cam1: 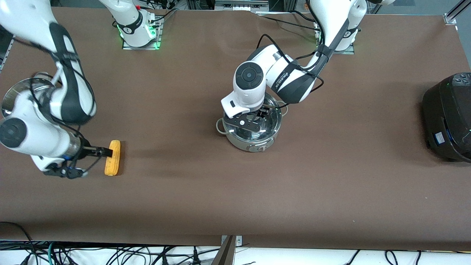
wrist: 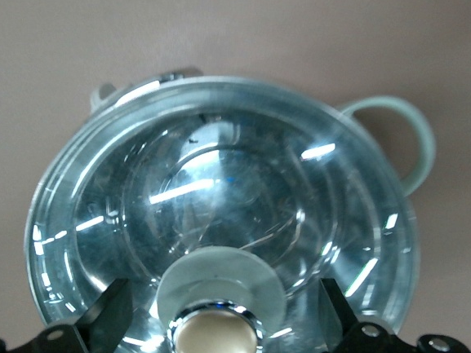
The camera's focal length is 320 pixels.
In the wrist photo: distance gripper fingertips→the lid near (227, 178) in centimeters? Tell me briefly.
About 9.5 centimeters straight-line.
